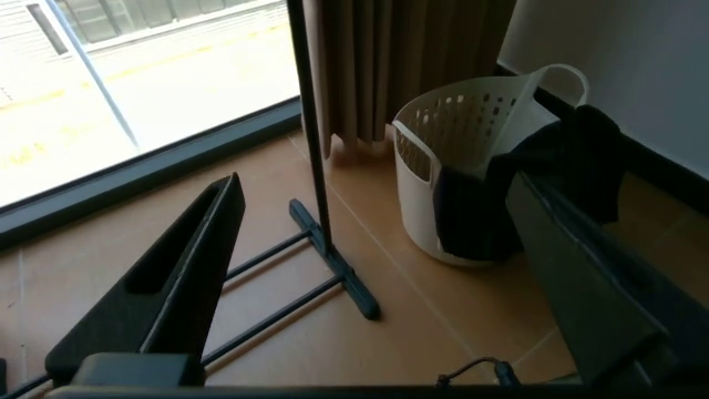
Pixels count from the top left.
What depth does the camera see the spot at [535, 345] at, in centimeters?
81.3
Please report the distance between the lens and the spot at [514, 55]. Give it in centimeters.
129.2
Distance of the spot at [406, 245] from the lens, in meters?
1.011
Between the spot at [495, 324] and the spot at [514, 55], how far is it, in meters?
0.955
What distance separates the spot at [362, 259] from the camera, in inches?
39.0
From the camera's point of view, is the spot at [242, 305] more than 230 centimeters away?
No.
